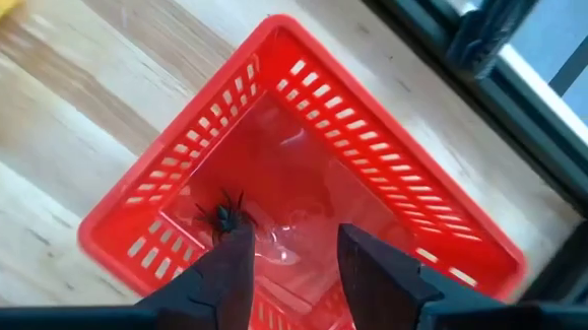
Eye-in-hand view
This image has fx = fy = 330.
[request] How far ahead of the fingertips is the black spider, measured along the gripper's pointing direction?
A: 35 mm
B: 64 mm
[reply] B
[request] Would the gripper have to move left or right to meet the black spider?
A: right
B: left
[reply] B
